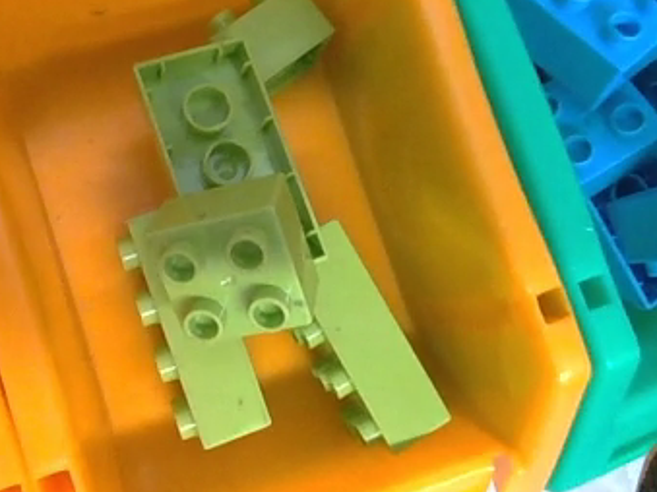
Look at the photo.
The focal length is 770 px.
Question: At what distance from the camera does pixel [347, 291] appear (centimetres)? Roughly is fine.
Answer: 21 cm

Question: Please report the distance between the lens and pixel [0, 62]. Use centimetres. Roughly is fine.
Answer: 22 cm

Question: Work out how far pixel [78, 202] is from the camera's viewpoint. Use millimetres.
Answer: 226 mm

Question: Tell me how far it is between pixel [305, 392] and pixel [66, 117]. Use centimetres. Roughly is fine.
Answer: 11 cm

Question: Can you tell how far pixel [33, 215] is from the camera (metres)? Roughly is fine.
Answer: 0.20 m

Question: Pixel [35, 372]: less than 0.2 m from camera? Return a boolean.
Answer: True

